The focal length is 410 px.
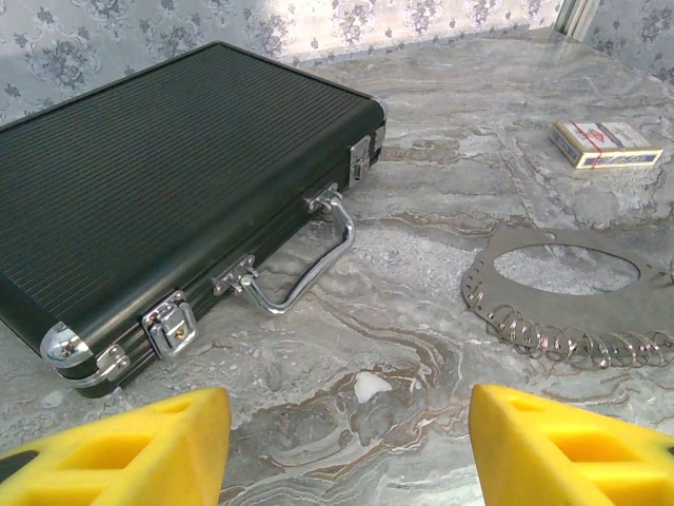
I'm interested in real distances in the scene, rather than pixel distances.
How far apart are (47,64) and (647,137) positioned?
2.132ft

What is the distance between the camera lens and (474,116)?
466 millimetres

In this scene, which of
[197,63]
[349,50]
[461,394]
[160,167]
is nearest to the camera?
[461,394]

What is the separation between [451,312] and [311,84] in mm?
225

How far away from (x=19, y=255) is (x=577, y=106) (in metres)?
0.562

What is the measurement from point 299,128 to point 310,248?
0.298ft

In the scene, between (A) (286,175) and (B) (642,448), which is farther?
(A) (286,175)

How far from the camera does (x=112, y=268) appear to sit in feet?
0.701

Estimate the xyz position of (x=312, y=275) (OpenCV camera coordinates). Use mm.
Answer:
(-21, 15, 286)

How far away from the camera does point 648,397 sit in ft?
0.813

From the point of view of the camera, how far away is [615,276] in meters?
0.313

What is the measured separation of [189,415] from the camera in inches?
2.97

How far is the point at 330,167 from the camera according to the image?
308 mm

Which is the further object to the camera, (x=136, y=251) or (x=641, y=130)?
(x=641, y=130)

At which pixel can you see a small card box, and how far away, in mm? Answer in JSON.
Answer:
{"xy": [608, 144], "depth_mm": 405}

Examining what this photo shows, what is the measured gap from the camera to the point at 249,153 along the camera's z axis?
287 millimetres

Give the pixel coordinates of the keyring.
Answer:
(569, 309)

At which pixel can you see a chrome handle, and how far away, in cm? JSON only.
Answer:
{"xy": [321, 268], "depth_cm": 29.2}

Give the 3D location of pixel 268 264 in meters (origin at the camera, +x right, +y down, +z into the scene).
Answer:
(-0.054, 0.008, 0.303)

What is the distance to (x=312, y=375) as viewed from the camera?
0.248m
